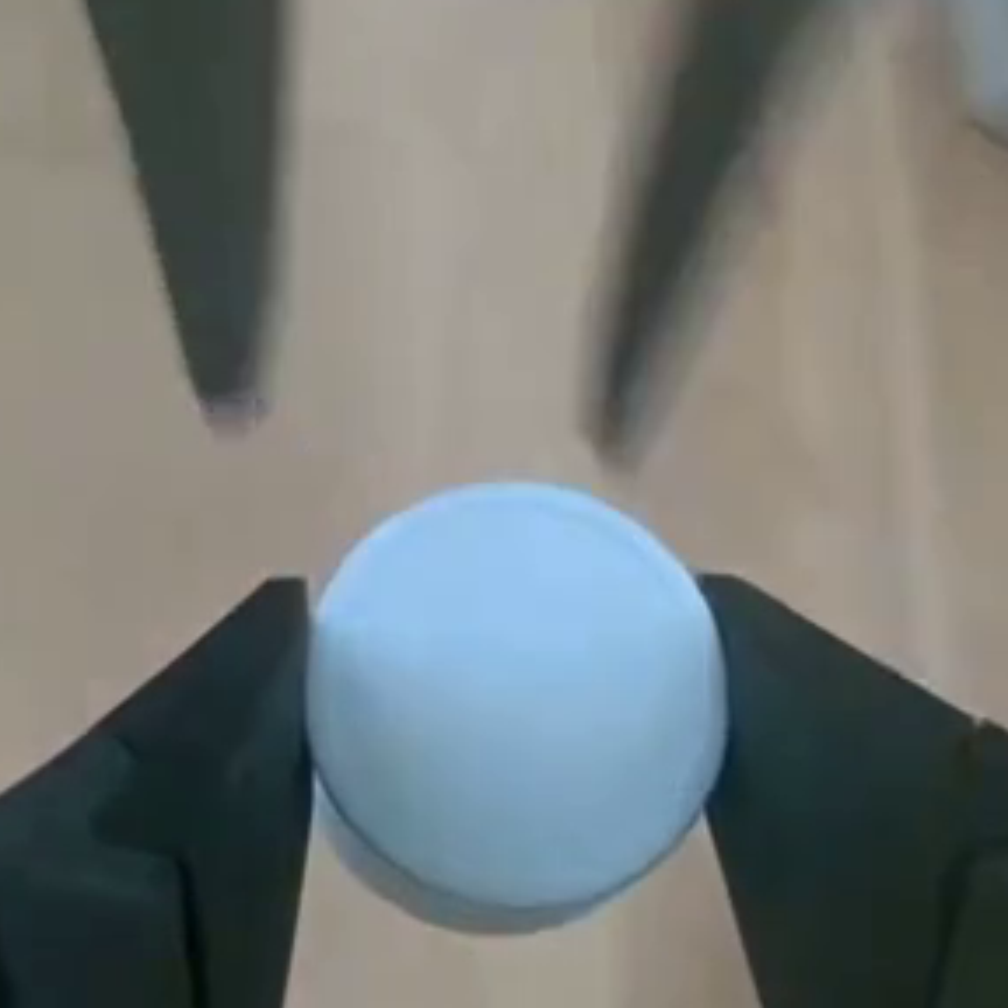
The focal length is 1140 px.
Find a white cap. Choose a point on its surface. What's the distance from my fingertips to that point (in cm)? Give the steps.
Where the fingertips would meet: pixel (473, 661), depth ≈ 10.9 cm
White cap: pixel (519, 663), depth ≈ 9.8 cm
Ahead = object depth − fingertip depth = 9.8 − 10.9 = -1.1 cm
Right of the fingertips ≈ 0.3 cm
Down from the fingertips ≈ -0.2 cm
Total distance = √(ahead² + right² + down²) = √((-1.1)² + 0.3² + (-0.2)²) = 1.2 cm
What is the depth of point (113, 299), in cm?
29.9
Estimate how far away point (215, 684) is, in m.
0.082
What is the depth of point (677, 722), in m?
0.092
